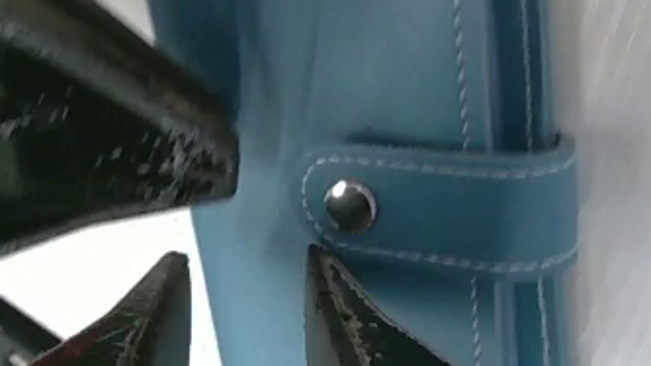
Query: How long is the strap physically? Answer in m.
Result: 0.048
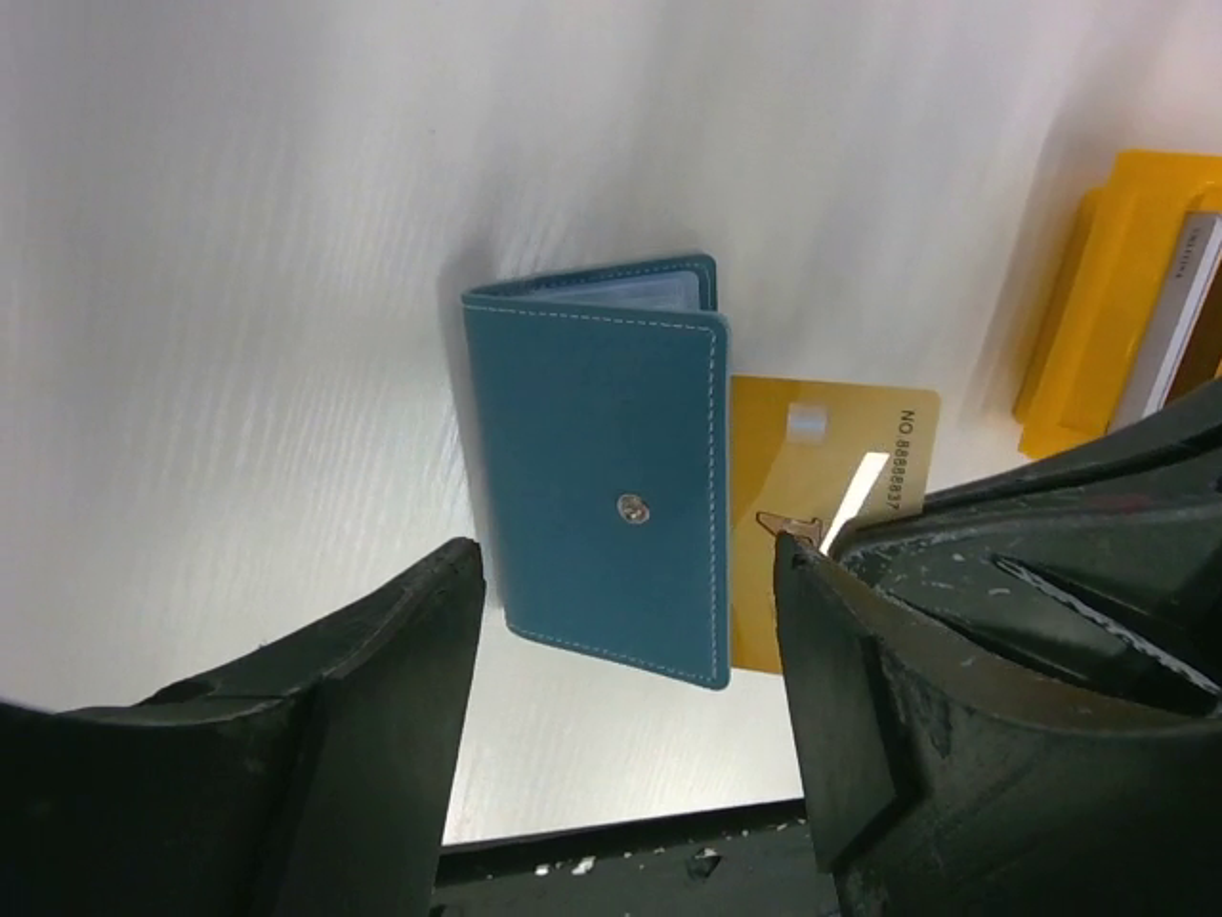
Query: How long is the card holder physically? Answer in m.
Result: 0.114
